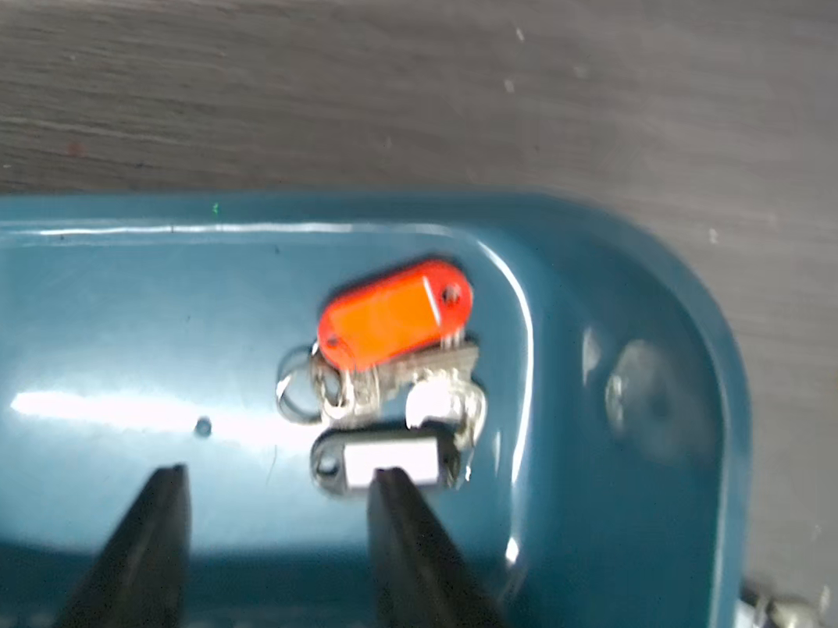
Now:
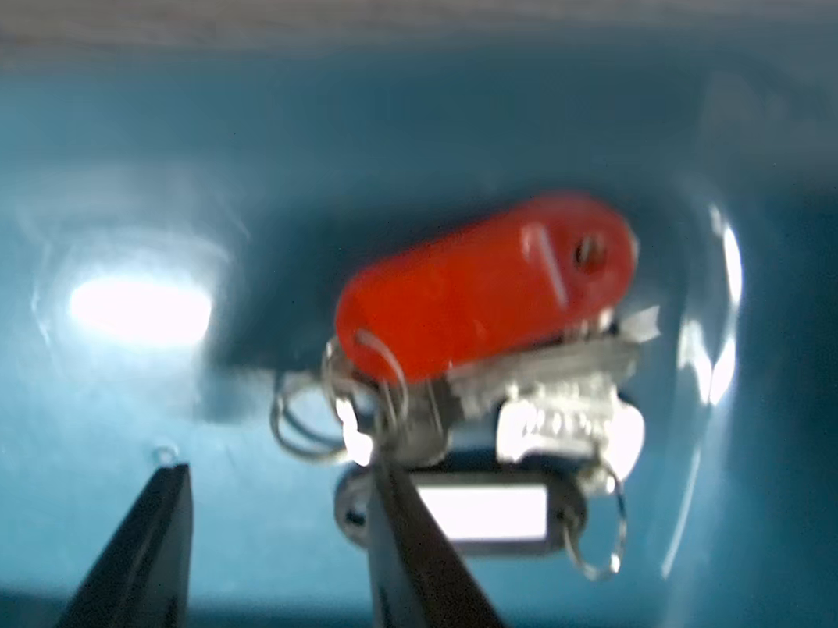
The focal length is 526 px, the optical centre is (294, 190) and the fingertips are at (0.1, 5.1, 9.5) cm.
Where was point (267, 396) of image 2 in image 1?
[272, 384]
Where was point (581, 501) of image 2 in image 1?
[457, 451]
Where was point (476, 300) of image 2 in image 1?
[393, 317]
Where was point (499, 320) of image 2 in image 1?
[405, 335]
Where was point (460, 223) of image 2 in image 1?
[384, 277]
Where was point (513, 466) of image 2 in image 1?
[417, 429]
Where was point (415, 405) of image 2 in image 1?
[361, 387]
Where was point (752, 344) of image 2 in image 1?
[535, 346]
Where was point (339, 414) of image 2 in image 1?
[316, 394]
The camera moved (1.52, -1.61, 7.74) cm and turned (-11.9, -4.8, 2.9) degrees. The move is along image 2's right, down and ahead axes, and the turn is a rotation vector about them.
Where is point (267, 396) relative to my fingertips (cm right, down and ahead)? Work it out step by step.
In image 1: (272, 384)
Lens distortion: small
Corrected for the turn = (272, 384) rotated by (11.9, 4.8, -2.9) degrees = (323, 267)
Parallax in y = 267 − 396 = -129 px
Pixels from centre = 267 − 190 = 77 px
Depth = (focal length × move down − pixels from centre × move ahead) / parallax = (526 × (-1.61) − 77 × 7.74) / (-129) = (-846.86 − 595.98) / (-129) = -1442.84 / (-129) = 11.2 cm
Right of the camera ≈ -0.6 cm
Down from the camera ≈ 4.1 cm
Offset = (right, down, depth) − fingertips = (-0.6, 4.1, 11.2) − (0.1, 5.1, 9.5) = (-0.7, -1.0, 1.7) cm
Between the fingers? no
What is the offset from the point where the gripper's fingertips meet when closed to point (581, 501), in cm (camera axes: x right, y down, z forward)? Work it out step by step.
In image 1: (457, 451)
Lens distortion: small
Corrected for the turn = (457, 451) rotated by (11.9, 4.8, -2.9) degrees = (502, 322)
Parallax in y = 322 − 501 = -179 px
Pixels from centre = 322 − 190 = 132 px
Depth = (focal length × move down − pixels from centre × move ahead) / parallax = (526 × (-1.61) − 132 × 7.74) / (-179) = (-846.86 − 1021.68) / (-179) = -1868.54 / (-179) = 10.4 cm
Right of the camera ≈ 5.7 cm
Down from the camera ≈ 5.7 cm
Offset = (right, down, depth) − fingertips = (5.7, 5.7, 10.4) − (0.1, 5.1, 9.5) = (5.6, 0.6, 0.9) cm
Between the fingers? no
